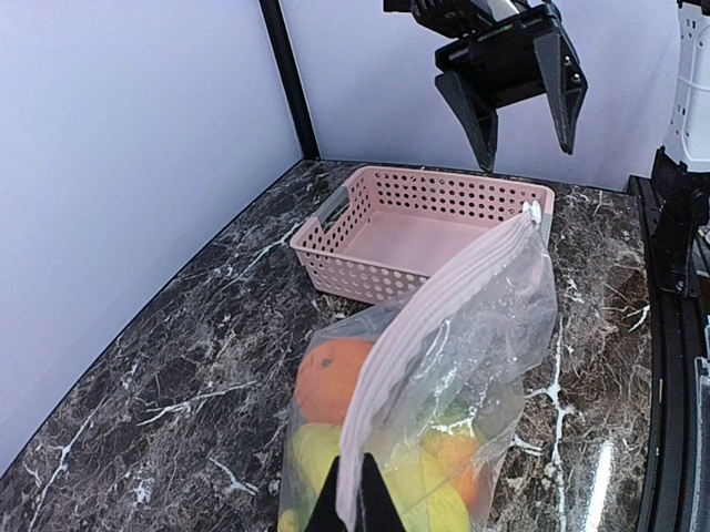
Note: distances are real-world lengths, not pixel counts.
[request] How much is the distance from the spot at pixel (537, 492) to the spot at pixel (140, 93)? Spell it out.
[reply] twenty-nine inches
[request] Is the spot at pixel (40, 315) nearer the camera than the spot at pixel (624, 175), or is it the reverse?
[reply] the spot at pixel (40, 315)
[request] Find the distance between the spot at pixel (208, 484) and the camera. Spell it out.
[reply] thirteen inches
